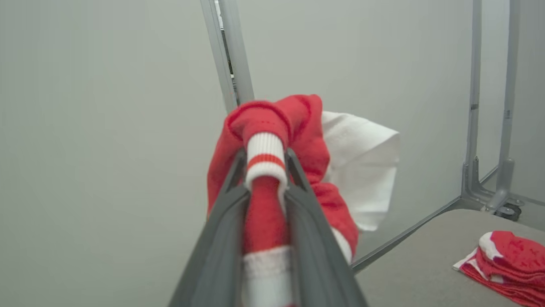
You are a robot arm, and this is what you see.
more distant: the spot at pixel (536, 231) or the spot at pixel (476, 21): spot at pixel (476, 21)
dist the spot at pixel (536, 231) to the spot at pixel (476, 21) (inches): 34
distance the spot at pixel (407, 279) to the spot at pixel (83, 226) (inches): 26
